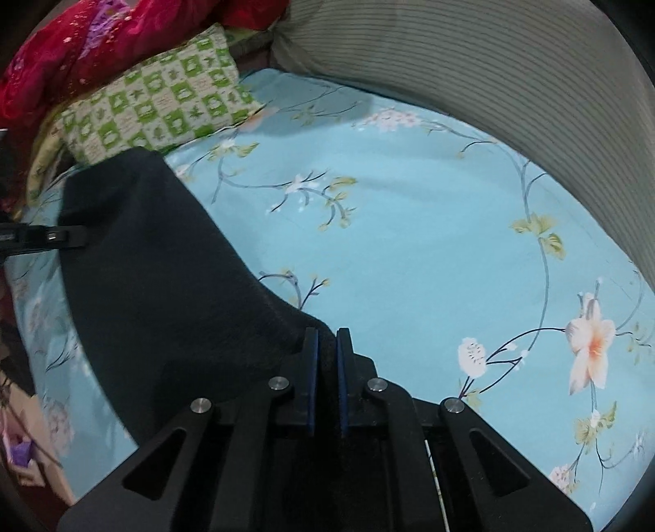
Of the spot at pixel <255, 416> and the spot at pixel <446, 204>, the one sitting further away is the spot at pixel <446, 204>.
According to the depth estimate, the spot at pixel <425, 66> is 26.7 cm from the camera.
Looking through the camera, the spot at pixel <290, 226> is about 24.9 cm away.
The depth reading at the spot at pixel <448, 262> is 21.3 cm.
